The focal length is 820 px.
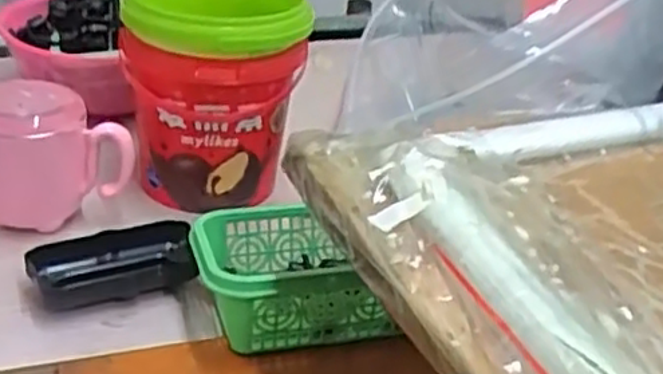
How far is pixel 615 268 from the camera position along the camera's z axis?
0.34 meters

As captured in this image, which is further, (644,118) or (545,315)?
(644,118)

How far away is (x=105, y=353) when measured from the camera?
1.538 feet

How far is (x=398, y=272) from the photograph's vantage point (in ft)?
1.10

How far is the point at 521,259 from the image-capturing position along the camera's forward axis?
32.4cm

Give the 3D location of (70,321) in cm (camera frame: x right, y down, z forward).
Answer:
(-15.8, 8.1, 48.6)

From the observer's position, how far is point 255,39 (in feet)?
1.80

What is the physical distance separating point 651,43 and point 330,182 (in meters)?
0.27

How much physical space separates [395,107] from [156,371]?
0.22 m

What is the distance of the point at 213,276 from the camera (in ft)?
1.46

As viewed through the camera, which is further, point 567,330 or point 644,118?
point 644,118

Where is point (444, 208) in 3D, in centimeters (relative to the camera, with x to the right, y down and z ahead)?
(4.7, 0.9, 35.3)

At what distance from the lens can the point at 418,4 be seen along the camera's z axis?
631 mm

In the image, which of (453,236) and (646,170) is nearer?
(453,236)

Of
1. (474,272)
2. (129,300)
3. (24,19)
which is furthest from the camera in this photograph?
(24,19)

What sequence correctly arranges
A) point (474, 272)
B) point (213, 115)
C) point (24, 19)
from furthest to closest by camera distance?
point (24, 19) > point (213, 115) > point (474, 272)

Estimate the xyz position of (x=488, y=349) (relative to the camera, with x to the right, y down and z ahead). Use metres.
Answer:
(0.054, 0.056, 0.291)

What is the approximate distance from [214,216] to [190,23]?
12.7 centimetres

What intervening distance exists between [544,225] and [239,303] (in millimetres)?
171

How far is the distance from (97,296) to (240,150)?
152mm

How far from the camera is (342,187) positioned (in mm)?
392

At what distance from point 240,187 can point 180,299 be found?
0.393 feet

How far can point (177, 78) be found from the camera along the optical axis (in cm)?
54.8
